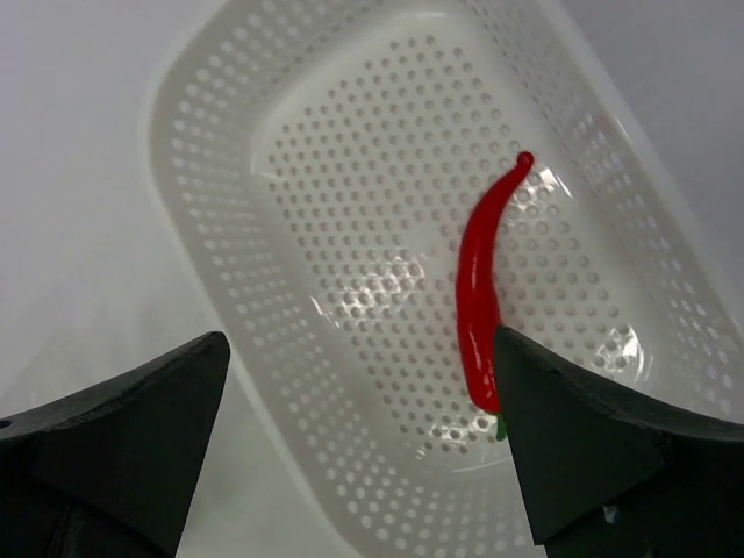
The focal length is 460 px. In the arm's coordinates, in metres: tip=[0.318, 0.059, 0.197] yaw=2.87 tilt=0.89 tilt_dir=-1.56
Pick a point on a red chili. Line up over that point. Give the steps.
Red chili: pixel (479, 314)
Spot straight below the gripper: (450, 303)
Offset right in the picture ≈ 0.022 m
Offset up in the picture ≈ -0.004 m
Picture right, in the arm's axes = (cos(yaw), sin(yaw)) = (cos(2.87), sin(2.87)) = (-0.963, 0.268)
Picture up, in the arm's axes = (-sin(yaw), cos(yaw)) = (-0.268, -0.963)
Move = offset right × picture right + offset up × picture up = 0.022 × (-0.963, 0.268) + (-0.004) × (-0.268, -0.963) = (-0.020, 0.010) m
Goal = tip + move = (0.318, 0.059) + (-0.020, 0.010) = (0.298, 0.069) m
Length of the move = √((-0.020)² + 0.010²) = 0.022 m
Already lined up (within 0.02 m)? 0.022 ≥ 0.02, so no
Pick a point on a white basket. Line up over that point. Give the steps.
White basket: pixel (331, 134)
Spot straight below the gripper: (450, 303)
Offset right in the picture ≈ -0.081 m
Offset up in the picture ≈ 0.119 m
Picture right, in the arm's axes = (cos(yaw), sin(yaw)) = (cos(2.87), sin(2.87)) = (-0.963, 0.268)
Picture up, in the arm's axes = (-sin(yaw), cos(yaw)) = (-0.268, -0.963)
Move = offset right × picture right + offset up × picture up = -0.081 × (-0.963, 0.268) + 0.119 × (-0.268, -0.963) = (0.046, -0.136) m
Goal = tip + move = (0.318, 0.059) + (0.046, -0.136) = (0.364, -0.077) m
Length of the move = √(0.046² + (-0.136)²) = 0.144 m
Already lined up (within 0.02 m)? 0.144 ≥ 0.02, so no
